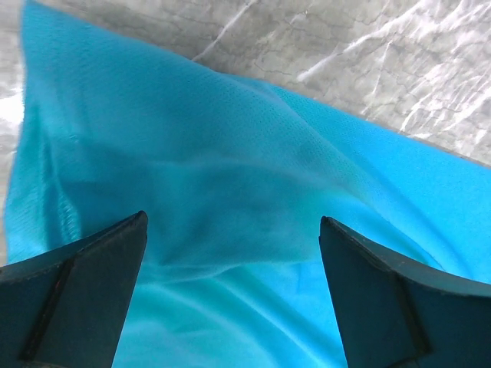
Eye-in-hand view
Q1. how far ahead of the gripper tips is the teal fabric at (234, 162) along its axis
A rough figure will do.
A1. 3 cm

